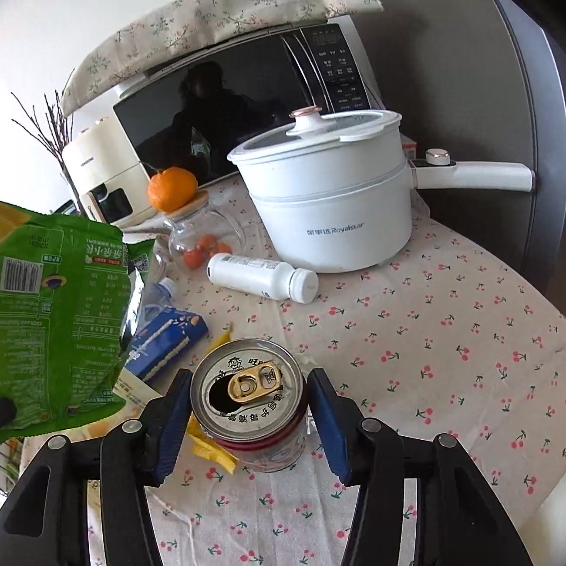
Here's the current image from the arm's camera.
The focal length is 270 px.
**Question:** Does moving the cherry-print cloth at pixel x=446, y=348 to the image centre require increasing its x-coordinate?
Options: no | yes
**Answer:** no

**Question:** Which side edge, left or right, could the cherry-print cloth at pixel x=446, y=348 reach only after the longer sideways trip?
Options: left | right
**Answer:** left

